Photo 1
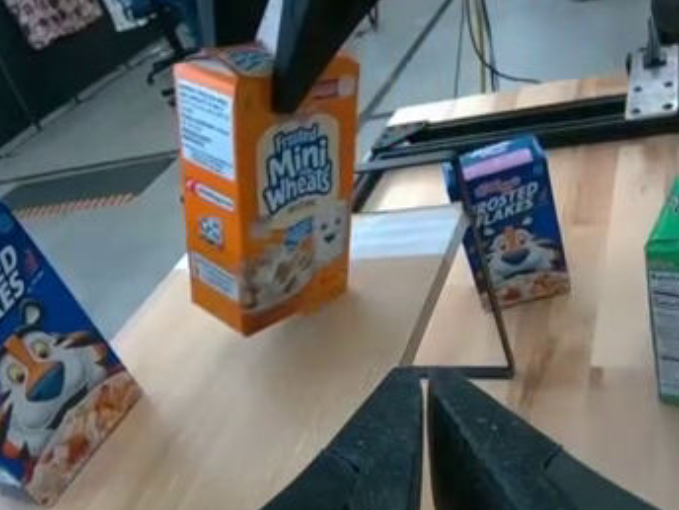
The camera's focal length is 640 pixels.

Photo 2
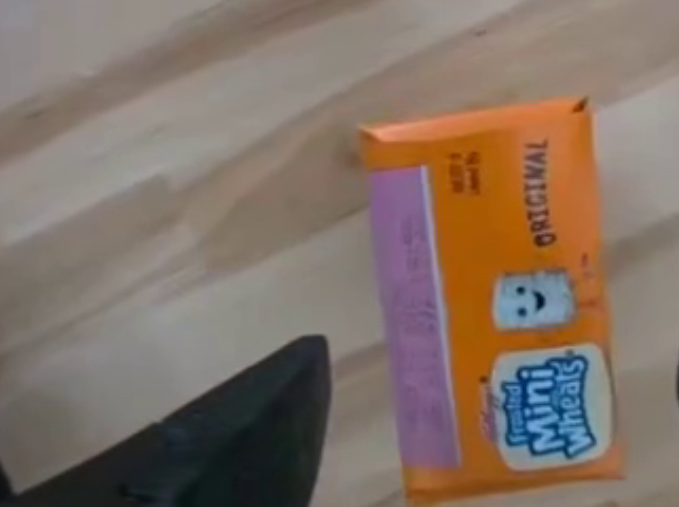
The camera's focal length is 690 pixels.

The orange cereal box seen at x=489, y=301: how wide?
40 mm.

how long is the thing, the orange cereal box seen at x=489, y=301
69 mm.

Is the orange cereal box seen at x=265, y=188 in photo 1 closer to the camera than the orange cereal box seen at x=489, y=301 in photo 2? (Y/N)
N.

